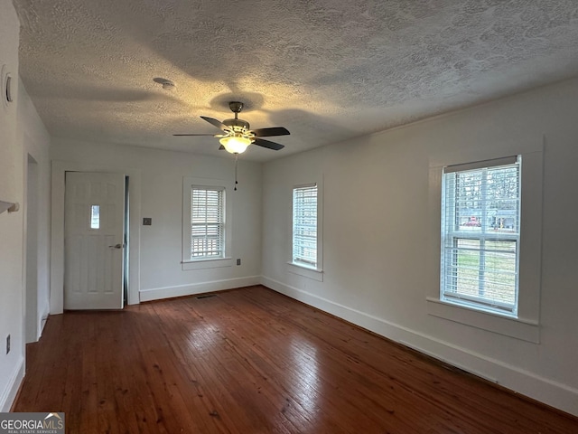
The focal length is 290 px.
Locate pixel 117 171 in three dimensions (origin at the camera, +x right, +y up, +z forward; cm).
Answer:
(-265, 71, 454)

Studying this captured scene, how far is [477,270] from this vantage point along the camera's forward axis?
2.78 m

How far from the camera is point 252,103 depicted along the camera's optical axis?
280cm

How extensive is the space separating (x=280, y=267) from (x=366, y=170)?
100 inches

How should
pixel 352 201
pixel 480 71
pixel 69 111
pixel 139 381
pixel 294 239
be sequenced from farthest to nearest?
1. pixel 294 239
2. pixel 352 201
3. pixel 69 111
4. pixel 139 381
5. pixel 480 71

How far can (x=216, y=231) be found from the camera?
5586mm

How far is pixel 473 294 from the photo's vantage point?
2801mm

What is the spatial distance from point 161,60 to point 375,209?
9.13 feet

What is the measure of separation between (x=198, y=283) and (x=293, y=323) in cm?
216

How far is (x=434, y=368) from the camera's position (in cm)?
286

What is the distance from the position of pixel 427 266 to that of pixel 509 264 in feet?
2.45

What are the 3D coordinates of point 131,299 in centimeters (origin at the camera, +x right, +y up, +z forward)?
(-249, -131, 463)

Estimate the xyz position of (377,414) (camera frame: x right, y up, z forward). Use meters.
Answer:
(0.66, -1.47, 2.19)

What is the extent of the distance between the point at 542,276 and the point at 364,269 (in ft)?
6.04

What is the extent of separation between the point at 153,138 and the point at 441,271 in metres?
4.04

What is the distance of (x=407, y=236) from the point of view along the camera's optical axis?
3.35 metres

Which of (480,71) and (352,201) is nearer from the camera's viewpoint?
(480,71)

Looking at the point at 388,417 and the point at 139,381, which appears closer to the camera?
the point at 388,417

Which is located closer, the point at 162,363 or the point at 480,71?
the point at 480,71

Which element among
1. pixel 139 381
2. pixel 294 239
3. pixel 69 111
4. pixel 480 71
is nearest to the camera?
pixel 480 71

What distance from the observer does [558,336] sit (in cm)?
228

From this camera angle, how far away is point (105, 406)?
2211mm

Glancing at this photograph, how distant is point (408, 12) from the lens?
153 cm
